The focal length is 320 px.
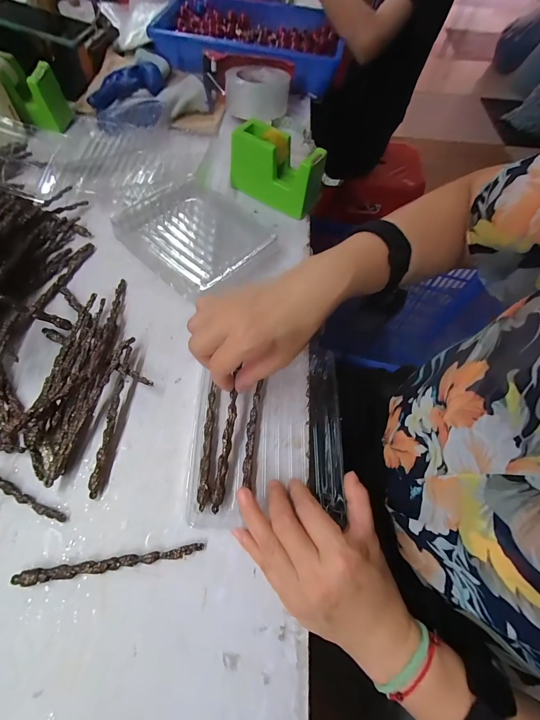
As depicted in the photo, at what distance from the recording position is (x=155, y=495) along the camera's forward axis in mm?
282

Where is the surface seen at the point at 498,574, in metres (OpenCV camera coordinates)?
(0.134, 0.129, 0.193)

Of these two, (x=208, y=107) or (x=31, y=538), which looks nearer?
(x=31, y=538)

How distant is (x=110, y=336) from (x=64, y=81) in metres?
0.580

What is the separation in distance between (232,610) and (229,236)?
1.401 ft

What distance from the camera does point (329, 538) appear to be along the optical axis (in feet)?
0.773

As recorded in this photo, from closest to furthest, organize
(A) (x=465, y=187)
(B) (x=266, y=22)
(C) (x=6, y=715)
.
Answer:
1. (C) (x=6, y=715)
2. (A) (x=465, y=187)
3. (B) (x=266, y=22)

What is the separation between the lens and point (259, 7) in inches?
28.94

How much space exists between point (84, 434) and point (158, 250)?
0.255 metres

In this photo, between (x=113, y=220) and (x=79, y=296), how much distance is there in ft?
0.387

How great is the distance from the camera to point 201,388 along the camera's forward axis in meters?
0.340

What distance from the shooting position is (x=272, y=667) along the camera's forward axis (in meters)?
0.230

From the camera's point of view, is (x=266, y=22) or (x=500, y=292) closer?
(x=500, y=292)

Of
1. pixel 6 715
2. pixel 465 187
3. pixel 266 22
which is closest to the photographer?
pixel 6 715

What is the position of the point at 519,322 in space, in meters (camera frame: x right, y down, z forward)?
(0.165, -0.023, 0.234)

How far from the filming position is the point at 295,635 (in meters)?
0.242

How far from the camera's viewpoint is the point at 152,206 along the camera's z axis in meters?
0.446

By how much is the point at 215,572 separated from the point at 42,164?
61.0 cm

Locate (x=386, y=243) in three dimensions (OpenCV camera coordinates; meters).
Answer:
(0.104, -0.105, 0.315)

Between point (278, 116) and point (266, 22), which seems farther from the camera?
point (266, 22)

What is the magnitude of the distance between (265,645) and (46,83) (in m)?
0.767

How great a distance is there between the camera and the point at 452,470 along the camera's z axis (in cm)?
23.4

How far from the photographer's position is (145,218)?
44.2 centimetres
